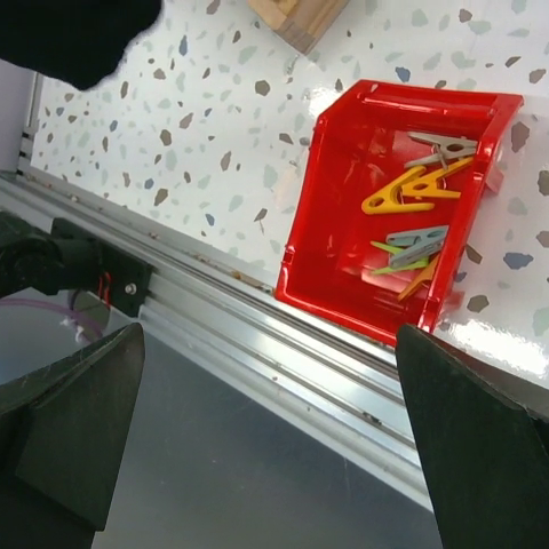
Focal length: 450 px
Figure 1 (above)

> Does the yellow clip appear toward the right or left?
right
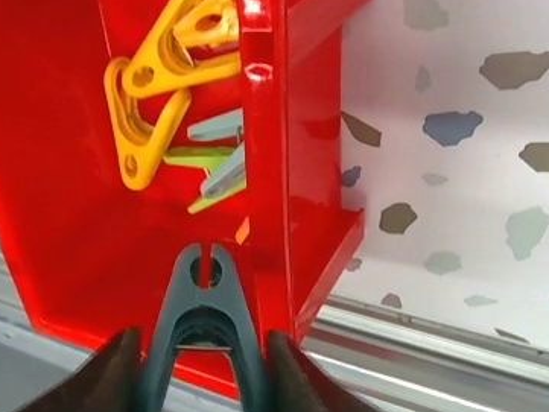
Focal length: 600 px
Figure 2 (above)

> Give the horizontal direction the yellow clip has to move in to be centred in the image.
right
